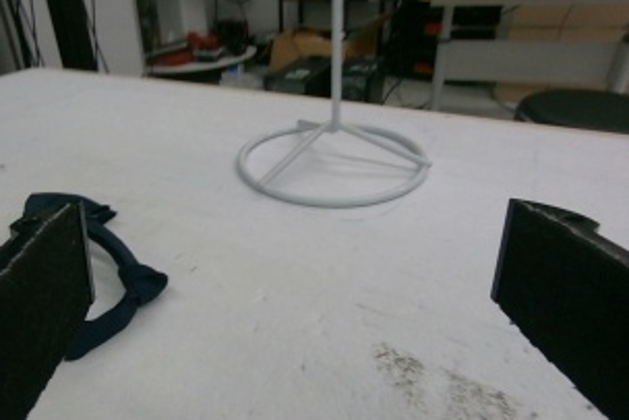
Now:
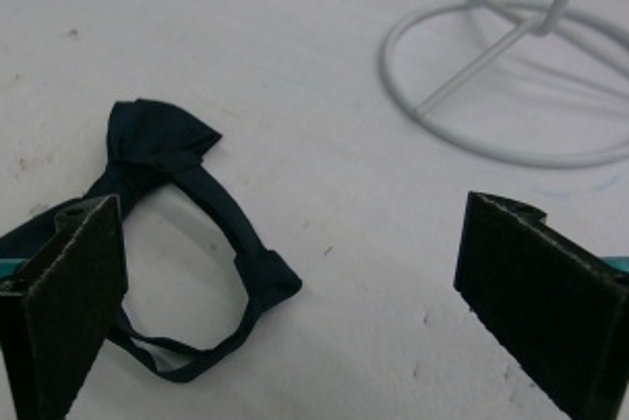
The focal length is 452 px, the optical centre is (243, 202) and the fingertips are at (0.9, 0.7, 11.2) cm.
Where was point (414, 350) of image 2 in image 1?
[255, 316]
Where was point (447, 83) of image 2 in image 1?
[278, 165]
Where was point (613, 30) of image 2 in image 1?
[389, 133]
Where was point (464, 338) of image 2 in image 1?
[291, 303]
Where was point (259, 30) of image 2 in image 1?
[149, 154]
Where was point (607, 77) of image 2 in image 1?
[387, 158]
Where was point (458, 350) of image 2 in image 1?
[286, 311]
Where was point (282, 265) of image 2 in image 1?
[153, 269]
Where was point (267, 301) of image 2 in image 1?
[140, 291]
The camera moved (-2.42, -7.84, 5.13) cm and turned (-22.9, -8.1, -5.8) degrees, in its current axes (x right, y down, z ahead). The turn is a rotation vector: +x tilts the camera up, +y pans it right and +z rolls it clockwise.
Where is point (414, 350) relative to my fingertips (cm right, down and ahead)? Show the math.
Same point in image 1: (255, 316)
Lens distortion: small
Without the rotation = (255, 316) rotated by (22.9, 8.1, 5.8) degrees = (317, 137)
Disparity in y = 137 - 350 = -213 px
Pixels from centre = 137 - 202 = -65 px
Depth = (focal length · move down - pixels from centre · move ahead) / disparity = (452 · (-7.84) - (-65) · 5.13) / (-213) = (-3543.68 - (-333.45)) / (-213) = -3210.23 / (-213) = 15.1 cm
Right of the camera = (x - centre x) · depth / focal length = (414 - 243) · 15.1 / 452 = 5.7 cm
Down from the camera = (y - centre y) · depth / focal length = (350 - 202) · 15.1 / 452 = 4.9 cm
Offset = (right, down, depth) - fingertips = (5.7, 4.9, 15.1) - (0.9, 0.7, 11.2) = (4.8, 4.2, 3.9) cm
Between the fingers? no
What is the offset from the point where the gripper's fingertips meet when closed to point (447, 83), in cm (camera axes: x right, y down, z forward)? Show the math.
Same point in image 1: (278, 165)
Lens distortion: small
Without the rotation = (278, 165) rotated by (22.9, 8.1, 5.8) degrees = (367, -29)
Disparity in y = -29 - 83 = -112 px
Pixels from centre = -29 - 202 = -231 px
Depth = (focal length · move down - pixels from centre · move ahead) / disparity = (452 · (-7.84) - (-231) · 5.13) / (-112) = (-3543.68 - (-1185.03)) / (-112) = -2358.65 / (-112) = 21.1 cm
Right of the camera = (x - centre x) · depth / focal length = (447 - 243) · 21.1 / 452 = 9.5 cm
Down from the camera = (y - centre y) · depth / focal length = (83 - 202) · 21.1 / 452 = -5.6 cm
Offset = (right, down, depth) - fingertips = (9.5, -5.6, 21.1) - (0.9, 0.7, 11.2) = (8.6, -6.3, 9.9) cm
Between the fingers? no
